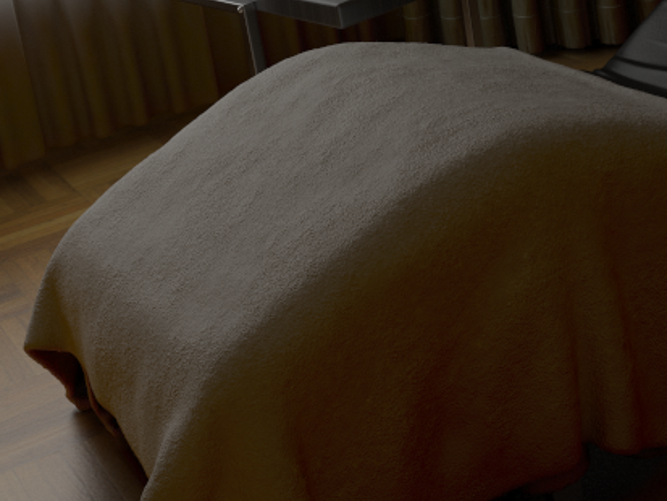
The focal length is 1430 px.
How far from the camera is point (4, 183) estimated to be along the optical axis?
3.38m

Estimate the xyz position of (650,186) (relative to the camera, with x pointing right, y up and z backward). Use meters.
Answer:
(0.40, 0.08, -1.84)

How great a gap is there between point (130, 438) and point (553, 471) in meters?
0.54

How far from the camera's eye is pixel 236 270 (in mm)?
1781

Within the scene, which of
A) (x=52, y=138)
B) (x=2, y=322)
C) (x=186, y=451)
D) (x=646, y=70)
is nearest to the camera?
(x=186, y=451)

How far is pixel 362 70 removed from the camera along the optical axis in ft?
6.81

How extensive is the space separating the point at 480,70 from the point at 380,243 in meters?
0.48

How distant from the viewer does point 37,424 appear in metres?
2.34

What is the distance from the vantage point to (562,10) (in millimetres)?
3496

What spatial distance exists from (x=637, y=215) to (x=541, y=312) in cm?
18

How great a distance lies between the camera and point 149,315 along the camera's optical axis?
1831mm

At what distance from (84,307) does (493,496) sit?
1.99ft

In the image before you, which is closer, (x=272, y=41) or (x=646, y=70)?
(x=646, y=70)

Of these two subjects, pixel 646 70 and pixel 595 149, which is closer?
pixel 595 149

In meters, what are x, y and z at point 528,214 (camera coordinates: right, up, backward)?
(0.23, 0.05, -1.76)

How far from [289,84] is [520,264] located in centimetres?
52

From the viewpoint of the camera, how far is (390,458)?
1774mm

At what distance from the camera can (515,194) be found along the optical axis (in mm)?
1747

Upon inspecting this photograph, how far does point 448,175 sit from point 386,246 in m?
0.12

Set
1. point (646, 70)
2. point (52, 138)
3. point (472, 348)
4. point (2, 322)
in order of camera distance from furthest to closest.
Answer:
1. point (52, 138)
2. point (2, 322)
3. point (646, 70)
4. point (472, 348)

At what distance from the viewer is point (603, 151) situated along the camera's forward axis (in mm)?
1801

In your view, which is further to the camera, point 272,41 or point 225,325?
point 272,41

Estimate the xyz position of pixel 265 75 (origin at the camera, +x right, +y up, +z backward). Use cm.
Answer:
(-10, 27, -217)
